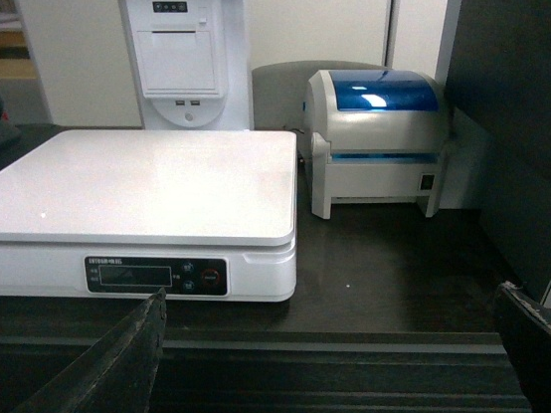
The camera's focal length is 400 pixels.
The blue lid @ (380, 140) within 0.3 metres of the fingers' ends? (yes/no)
Answer:
no
